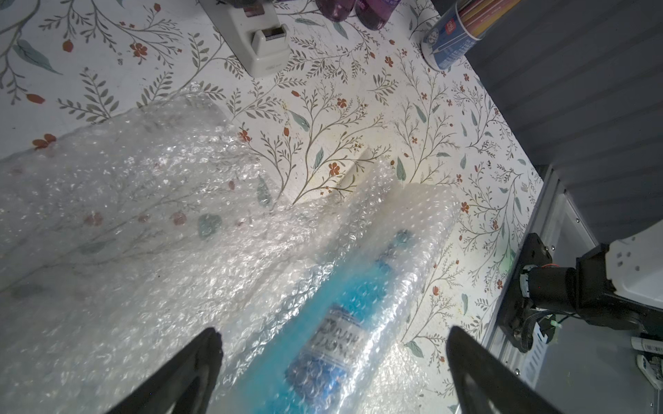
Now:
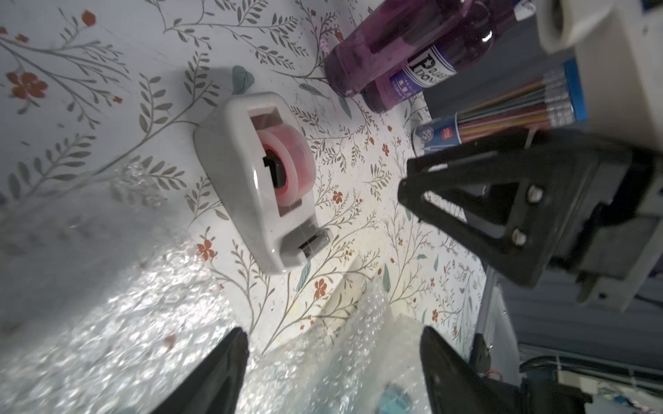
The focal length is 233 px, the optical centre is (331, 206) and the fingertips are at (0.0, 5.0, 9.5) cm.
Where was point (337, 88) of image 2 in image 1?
[328, 13]
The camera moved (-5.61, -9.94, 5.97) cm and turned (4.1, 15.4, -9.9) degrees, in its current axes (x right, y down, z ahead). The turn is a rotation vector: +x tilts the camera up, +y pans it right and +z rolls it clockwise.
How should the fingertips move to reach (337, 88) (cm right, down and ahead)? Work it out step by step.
In image 1: (328, 13)
Lens distortion: small, but non-square pixels can throw off triangulation
Depth by eye ≈ 26.7 cm
Right of the camera ≈ 0.7 cm
Down from the camera ≈ -12.8 cm
Offset = (right, down, depth) - fingertips = (0.7, -12.8, 26.7) - (0.0, 5.0, 9.5) = (0.7, -17.8, 17.2) cm
Between the fingers? no
